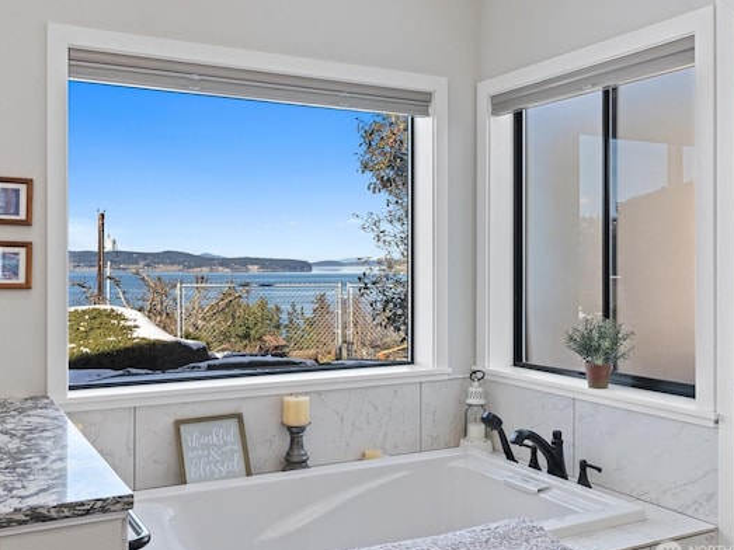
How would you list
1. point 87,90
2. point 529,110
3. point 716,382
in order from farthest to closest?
point 529,110, point 87,90, point 716,382

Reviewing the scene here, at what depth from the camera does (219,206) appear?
9.65 ft

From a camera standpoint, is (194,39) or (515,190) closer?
(194,39)

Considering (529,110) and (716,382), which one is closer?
(716,382)

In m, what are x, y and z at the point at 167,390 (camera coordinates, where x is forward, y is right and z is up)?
(2.50, -0.72, -0.42)

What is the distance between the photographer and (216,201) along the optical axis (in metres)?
2.94

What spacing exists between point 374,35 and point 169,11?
0.85 m

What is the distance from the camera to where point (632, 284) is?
106 inches

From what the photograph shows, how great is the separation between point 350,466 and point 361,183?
128 cm

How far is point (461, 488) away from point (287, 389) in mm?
807

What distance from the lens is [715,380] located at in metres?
2.23

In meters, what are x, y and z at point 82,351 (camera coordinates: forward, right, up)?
(2.55, -1.05, -0.28)

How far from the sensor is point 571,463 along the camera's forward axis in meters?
2.73

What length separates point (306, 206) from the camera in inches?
124

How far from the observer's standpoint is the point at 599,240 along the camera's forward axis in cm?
282

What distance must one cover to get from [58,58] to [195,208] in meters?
0.80

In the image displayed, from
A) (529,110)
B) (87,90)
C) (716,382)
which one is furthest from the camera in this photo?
(529,110)

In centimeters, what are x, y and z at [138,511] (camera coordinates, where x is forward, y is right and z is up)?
(227, -75, -77)

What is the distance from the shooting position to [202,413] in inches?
101

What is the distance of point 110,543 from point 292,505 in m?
1.50

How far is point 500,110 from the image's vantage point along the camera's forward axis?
3048 mm

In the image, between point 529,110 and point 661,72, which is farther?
point 529,110

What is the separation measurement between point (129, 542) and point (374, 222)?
2.13 metres
